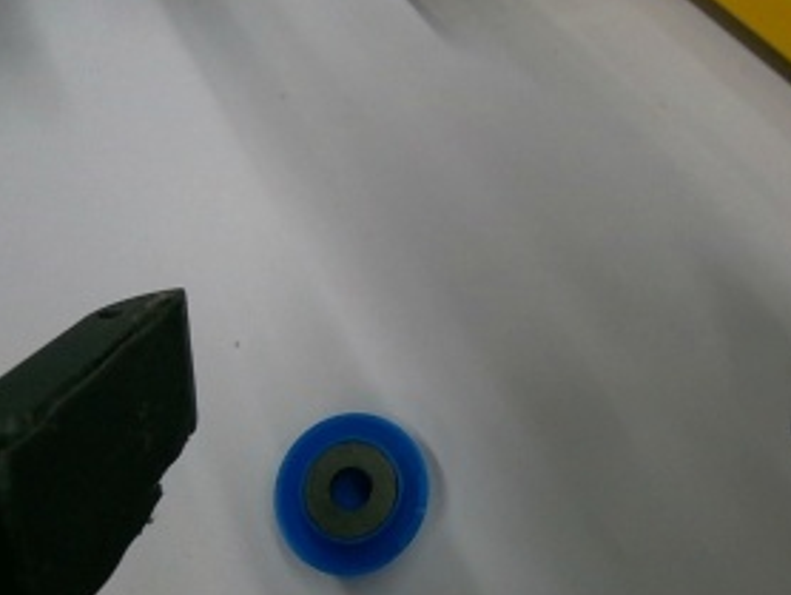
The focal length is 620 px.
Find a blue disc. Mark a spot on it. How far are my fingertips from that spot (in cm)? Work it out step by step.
Where the fingertips would meet: at (479, 312), depth ≈ 11.2 cm
Blue disc: at (351, 493), depth ≈ 11.8 cm
Forward = object depth - fingertip depth = 11.8 - 11.2 = 0.6 cm
Right of the fingertips ≈ -2.4 cm
Down from the fingertips ≈ 3.5 cm
Total distance = √(forward² + right² + down²) = √(0.6² + (-2.4)² + 3.5²) = 4.3 cm
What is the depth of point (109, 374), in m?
0.068
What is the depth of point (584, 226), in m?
0.149
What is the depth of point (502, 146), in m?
0.161
